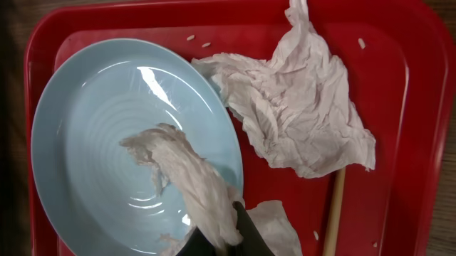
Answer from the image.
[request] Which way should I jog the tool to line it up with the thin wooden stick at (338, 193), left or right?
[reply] right
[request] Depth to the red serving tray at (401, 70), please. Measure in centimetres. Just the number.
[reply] 13.3
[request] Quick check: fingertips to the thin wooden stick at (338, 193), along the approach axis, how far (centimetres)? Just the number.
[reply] 4.5
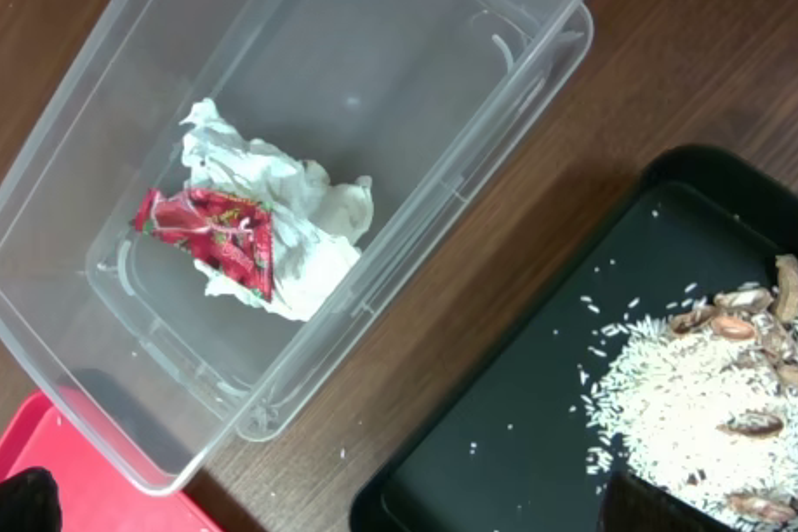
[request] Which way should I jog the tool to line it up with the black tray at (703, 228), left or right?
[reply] right
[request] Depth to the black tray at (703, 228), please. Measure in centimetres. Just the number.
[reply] 28.6
